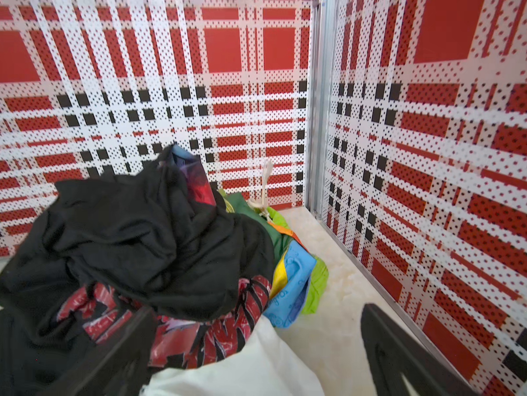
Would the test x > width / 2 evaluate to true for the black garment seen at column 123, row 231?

no

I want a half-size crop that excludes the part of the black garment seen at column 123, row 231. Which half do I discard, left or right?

left

